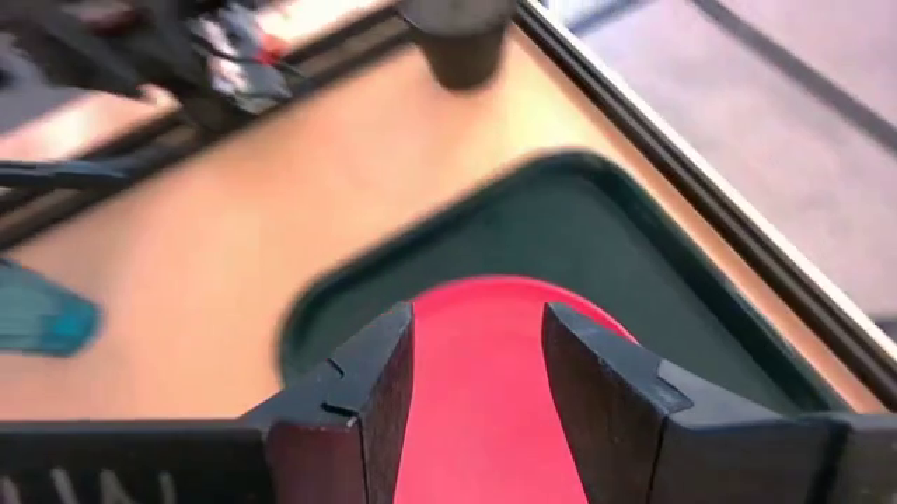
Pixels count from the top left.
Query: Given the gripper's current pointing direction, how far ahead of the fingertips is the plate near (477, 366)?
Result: 0.230 m
